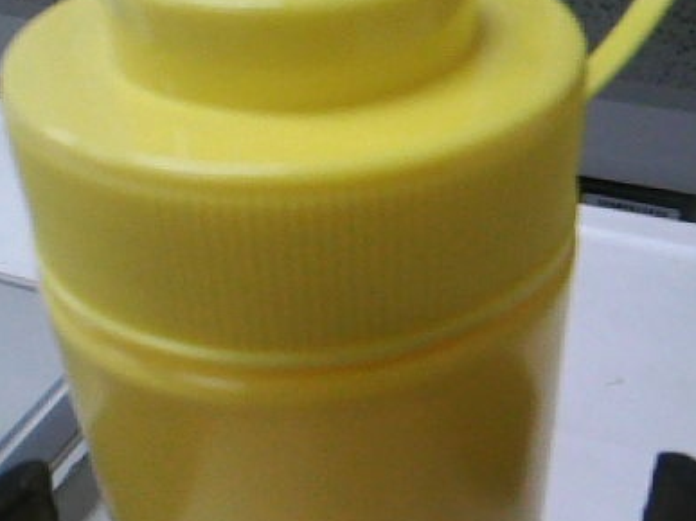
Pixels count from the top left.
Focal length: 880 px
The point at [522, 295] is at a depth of 91 mm.
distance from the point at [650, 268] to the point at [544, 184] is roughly 262 mm
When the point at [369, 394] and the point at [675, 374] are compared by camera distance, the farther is the point at [675, 374].
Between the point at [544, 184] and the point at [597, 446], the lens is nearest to the point at [544, 184].
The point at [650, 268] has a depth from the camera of 330 mm.
